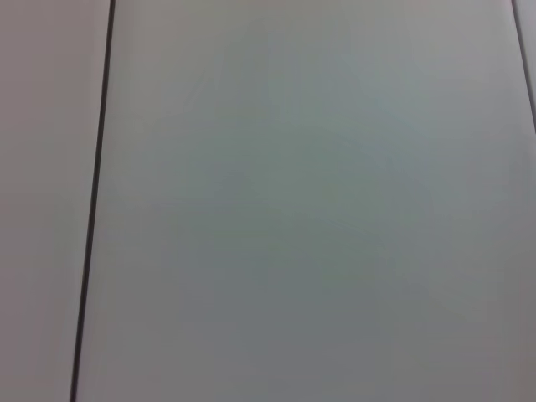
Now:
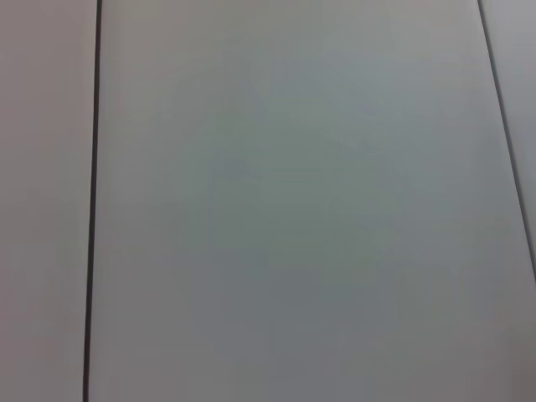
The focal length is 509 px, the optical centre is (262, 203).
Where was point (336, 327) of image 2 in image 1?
[348, 342]
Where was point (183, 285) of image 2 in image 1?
[186, 287]
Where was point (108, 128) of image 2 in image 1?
[115, 116]
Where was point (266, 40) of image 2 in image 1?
[288, 33]
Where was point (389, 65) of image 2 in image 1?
[416, 66]
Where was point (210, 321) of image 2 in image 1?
[213, 327]
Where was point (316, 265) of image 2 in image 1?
[329, 274]
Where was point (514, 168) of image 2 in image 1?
out of view
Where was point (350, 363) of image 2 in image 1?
[362, 381]
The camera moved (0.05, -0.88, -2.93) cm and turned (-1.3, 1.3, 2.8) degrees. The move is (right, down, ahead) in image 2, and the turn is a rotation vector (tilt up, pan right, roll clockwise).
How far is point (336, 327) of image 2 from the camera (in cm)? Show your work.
Same point in image 1: (348, 342)
Lens distortion: small
Without the rotation = (348, 342) rotated by (1.3, -1.3, -2.8) degrees = (342, 325)
Shift in x = 342 − 336 = 6 px, too small to triangulate
Estimated depth ≈ 43.4 cm
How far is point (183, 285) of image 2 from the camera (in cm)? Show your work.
Same point in image 1: (186, 287)
Lens distortion: small
Without the rotation = (186, 287) rotated by (1.3, -1.3, -2.8) degrees = (178, 279)
Shift in y = 279 − 285 = -6 px, too small to triangulate
Estimated depth ≈ 40.6 cm
